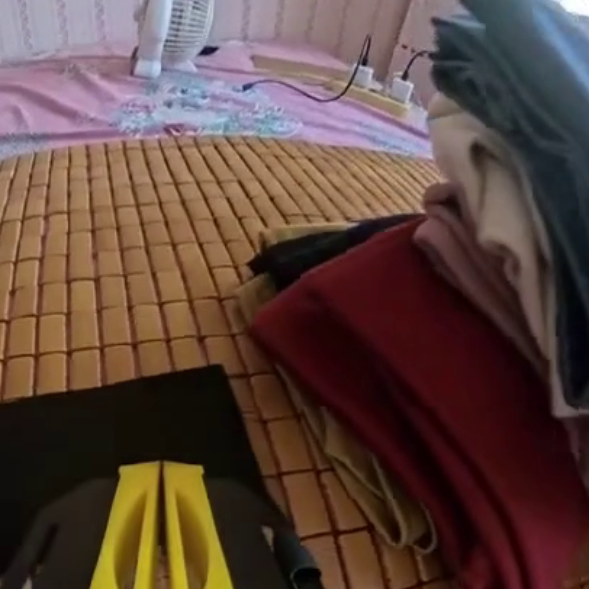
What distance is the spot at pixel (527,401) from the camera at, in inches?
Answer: roughly 8.9 in
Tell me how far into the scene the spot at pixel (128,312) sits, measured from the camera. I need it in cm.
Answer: roughly 33.8 cm
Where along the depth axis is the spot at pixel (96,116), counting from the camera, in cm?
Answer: roughly 71.1 cm
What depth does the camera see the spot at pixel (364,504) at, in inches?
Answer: roughly 9.5 in
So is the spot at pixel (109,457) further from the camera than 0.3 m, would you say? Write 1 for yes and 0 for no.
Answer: 0
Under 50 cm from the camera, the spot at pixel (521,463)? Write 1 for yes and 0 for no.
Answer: 1
